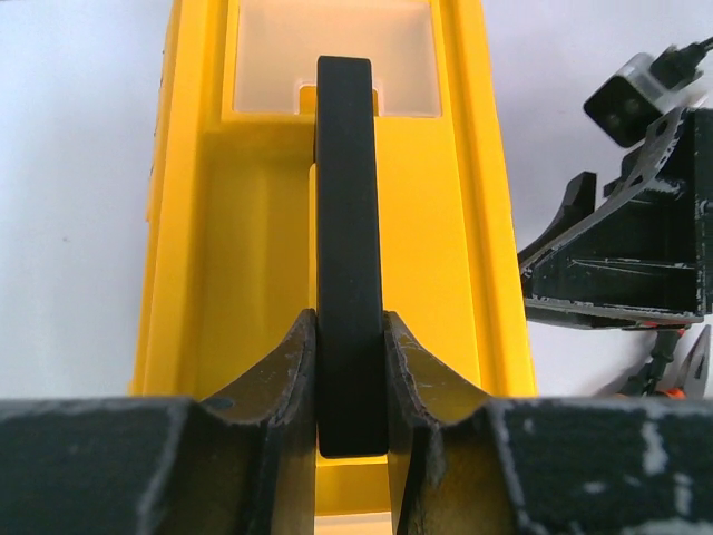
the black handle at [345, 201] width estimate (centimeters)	1.8
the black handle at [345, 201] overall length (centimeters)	12.4
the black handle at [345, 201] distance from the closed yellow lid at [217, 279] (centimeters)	7.3
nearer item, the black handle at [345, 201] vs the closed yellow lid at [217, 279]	black handle
